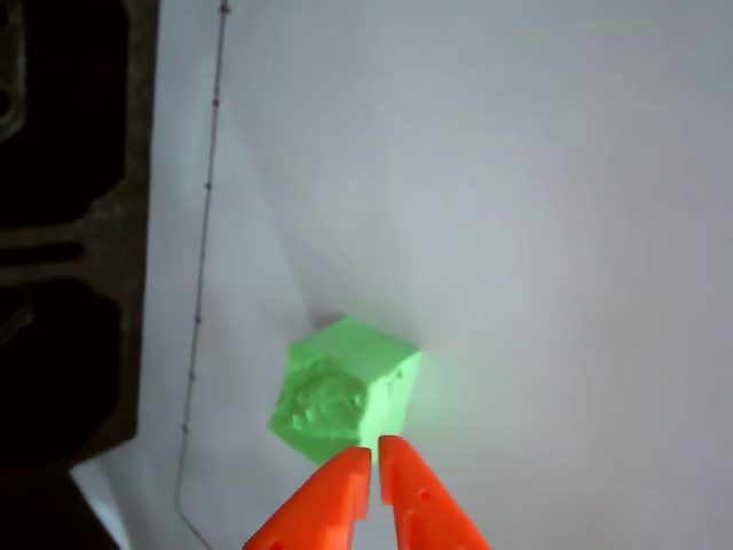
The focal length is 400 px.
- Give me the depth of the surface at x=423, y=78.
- 0.09 m
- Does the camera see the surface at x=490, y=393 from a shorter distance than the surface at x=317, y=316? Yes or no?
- yes
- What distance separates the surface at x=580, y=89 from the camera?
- 0.07 m
